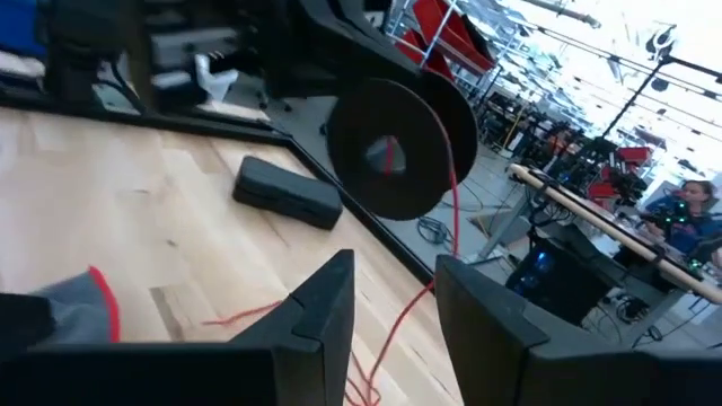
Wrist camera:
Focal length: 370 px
From the fingertips, how far forward (along the gripper axis) is the black round disc located at (379,112) (centimetres)? Roughly is fine. Don't use digits.
=> Six centimetres
For alignment with the black round disc located at (379,112), how should the TCP move across and up or down in its own frame (centimetres)? Roughly is fine. Don't use digits.
=> Zero centimetres left; four centimetres up
